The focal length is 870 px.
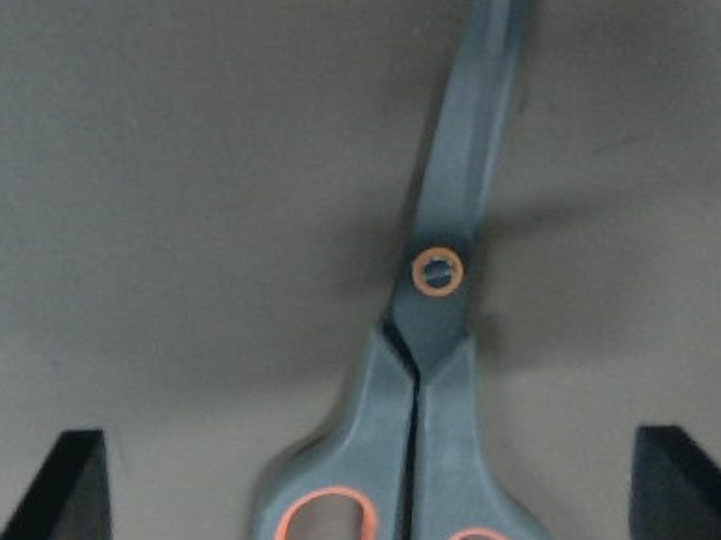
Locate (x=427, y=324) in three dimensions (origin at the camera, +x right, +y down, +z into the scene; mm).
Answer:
(15, 12, 192)

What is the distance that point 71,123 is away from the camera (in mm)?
181

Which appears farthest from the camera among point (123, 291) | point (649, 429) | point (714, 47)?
point (123, 291)

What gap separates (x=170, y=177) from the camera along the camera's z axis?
0.186 metres

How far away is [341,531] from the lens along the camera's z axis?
8.45 inches

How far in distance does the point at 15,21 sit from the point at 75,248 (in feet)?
0.165

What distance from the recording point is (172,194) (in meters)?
0.187

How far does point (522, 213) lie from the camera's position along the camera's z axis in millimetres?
188

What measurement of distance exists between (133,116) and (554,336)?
104 mm

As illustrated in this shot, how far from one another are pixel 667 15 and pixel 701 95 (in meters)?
0.018

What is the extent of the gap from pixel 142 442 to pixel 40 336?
3.6 centimetres

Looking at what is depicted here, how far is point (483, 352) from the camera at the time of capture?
20.0cm

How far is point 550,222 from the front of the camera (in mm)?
188

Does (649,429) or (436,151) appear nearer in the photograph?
(649,429)

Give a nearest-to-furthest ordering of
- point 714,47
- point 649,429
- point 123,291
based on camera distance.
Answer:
point 649,429 < point 714,47 < point 123,291

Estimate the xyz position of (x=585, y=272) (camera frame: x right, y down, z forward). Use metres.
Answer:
(0.049, 0.001, 0.192)

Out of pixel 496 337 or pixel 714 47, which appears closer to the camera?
pixel 714 47

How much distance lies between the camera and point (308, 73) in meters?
0.177

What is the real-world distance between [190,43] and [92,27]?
0.068 feet

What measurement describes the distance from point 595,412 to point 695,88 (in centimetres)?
7.6

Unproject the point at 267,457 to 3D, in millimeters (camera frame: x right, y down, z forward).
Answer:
(-22, 45, 211)

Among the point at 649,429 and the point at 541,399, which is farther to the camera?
the point at 541,399

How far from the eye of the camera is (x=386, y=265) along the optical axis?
7.58 inches
